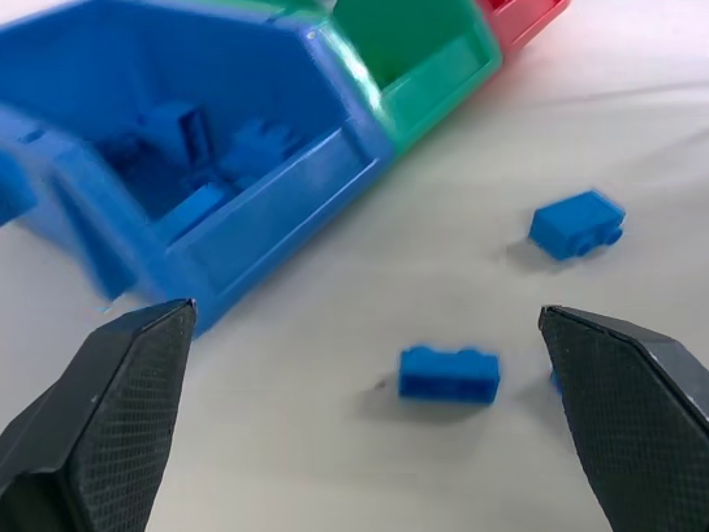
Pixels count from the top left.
- length estimate for the blue block at (580, 224) (cm): 3.7
- required jaw opening for the blue block at (580, 224) (cm): 2.5
